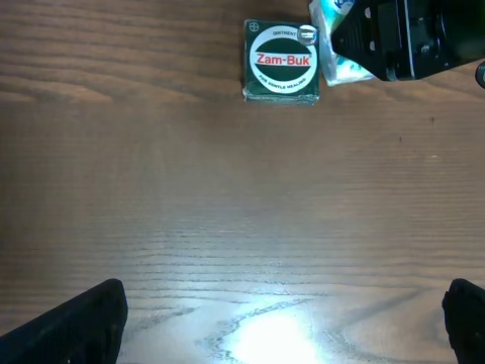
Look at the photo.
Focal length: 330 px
Input: Judging by the image, how wide do you think the green Zam-Buk box is? No need to be exact.
Output: 6 cm
Input: Depth estimate for the green Zam-Buk box, please. No need to be exact.
Output: 27 cm
